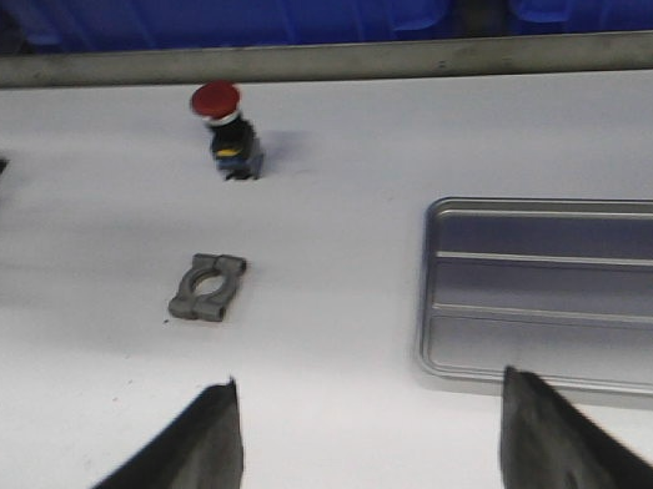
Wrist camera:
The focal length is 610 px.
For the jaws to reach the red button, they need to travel 111 mm left, 18 mm up and 371 mm forward.
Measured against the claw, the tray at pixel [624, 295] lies right.
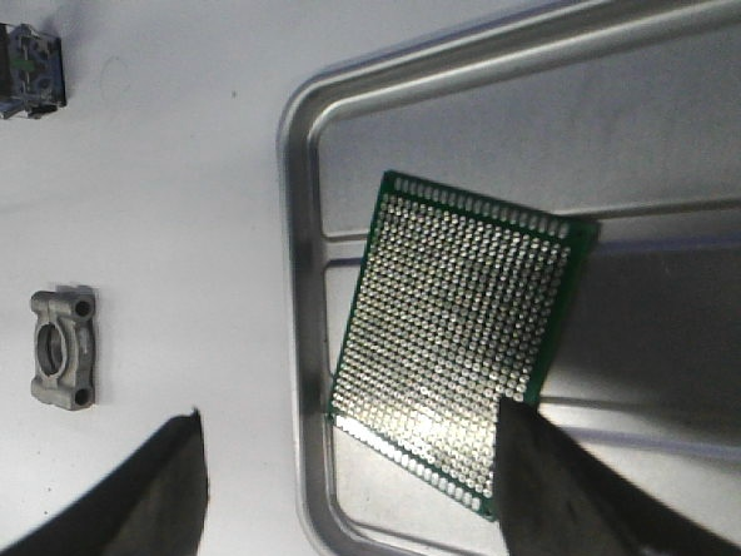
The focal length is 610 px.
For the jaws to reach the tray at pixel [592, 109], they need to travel 56 mm right, 59 mm up and 51 mm forward.
